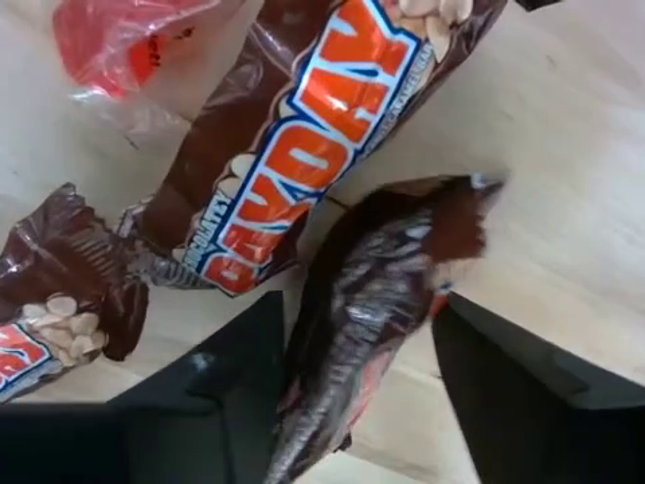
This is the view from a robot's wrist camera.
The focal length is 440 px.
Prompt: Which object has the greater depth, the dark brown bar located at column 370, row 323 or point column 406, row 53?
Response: The dark brown bar located at column 370, row 323.

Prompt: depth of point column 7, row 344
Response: 9.9 cm.

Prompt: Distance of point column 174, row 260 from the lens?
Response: 8.4 cm.

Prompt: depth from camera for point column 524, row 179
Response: 9.7 cm.

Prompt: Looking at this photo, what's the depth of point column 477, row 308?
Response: 9.5 cm.

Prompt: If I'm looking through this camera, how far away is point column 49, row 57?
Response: 9.0 cm.

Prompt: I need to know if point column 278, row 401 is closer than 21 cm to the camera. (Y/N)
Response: Y.

